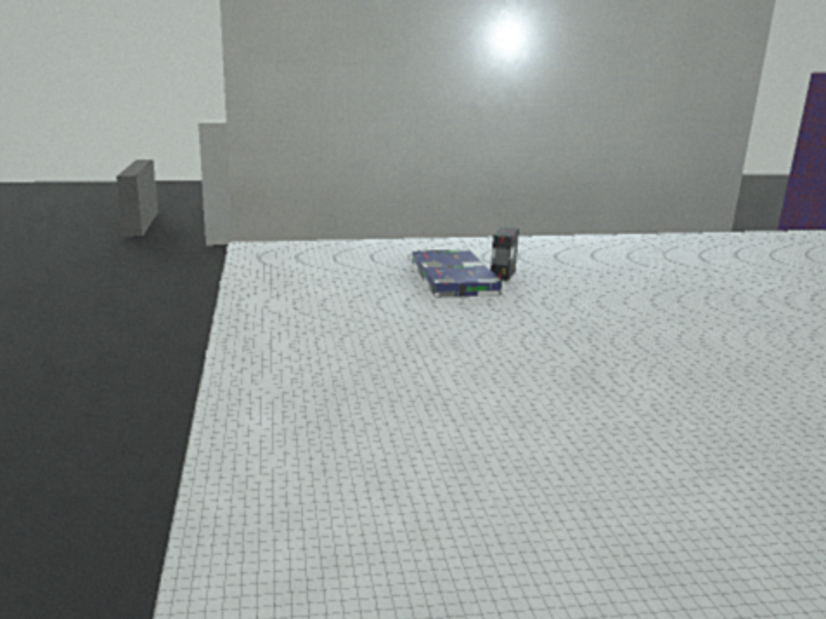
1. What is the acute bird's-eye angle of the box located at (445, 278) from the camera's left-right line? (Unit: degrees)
~79°
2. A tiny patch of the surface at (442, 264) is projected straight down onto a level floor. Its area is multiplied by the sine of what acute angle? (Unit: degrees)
~90°
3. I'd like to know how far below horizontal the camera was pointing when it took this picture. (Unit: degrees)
~20°
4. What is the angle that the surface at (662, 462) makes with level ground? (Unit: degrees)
~0°
